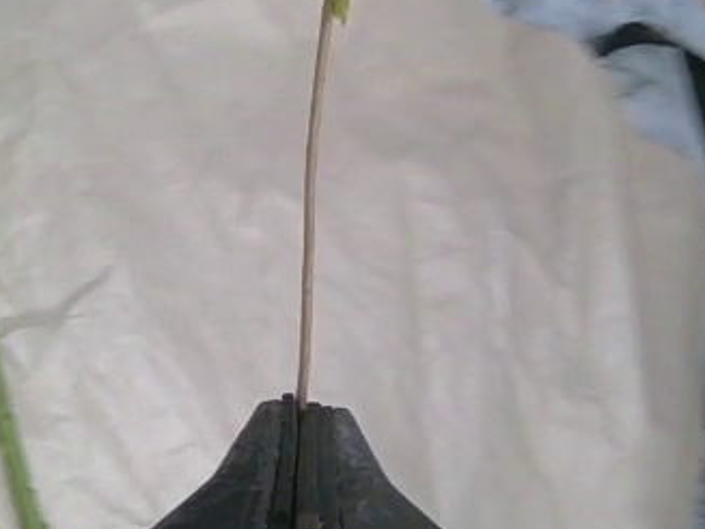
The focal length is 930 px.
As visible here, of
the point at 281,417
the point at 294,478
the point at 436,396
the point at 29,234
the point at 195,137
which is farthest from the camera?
the point at 436,396

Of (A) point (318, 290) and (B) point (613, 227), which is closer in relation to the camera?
(A) point (318, 290)

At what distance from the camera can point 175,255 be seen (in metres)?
0.29

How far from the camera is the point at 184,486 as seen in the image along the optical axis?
28.1 cm

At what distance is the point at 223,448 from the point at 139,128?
0.335 ft

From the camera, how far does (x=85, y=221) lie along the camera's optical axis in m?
0.27

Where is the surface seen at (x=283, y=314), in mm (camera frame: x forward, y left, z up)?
(306, 23, -17)

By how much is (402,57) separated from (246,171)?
84 millimetres

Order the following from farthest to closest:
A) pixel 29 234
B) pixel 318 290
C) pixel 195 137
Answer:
pixel 318 290
pixel 195 137
pixel 29 234

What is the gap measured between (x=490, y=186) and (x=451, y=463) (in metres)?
0.11

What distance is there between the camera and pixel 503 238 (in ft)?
1.19

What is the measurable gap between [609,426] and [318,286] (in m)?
0.15

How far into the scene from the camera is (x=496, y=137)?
370 millimetres

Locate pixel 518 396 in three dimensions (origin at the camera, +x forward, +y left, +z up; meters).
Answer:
(0.364, -0.065, -0.052)

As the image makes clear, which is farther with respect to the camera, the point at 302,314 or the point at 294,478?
the point at 302,314

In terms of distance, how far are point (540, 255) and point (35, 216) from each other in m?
0.20

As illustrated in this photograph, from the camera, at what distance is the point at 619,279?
391 mm

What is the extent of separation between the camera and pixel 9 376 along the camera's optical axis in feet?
0.83

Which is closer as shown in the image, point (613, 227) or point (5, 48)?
point (5, 48)

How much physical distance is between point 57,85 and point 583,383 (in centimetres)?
23.5

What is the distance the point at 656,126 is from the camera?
448 millimetres

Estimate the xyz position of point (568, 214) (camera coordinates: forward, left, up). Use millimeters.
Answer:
(379, -87, 20)

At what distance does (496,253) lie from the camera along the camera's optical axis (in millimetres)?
361
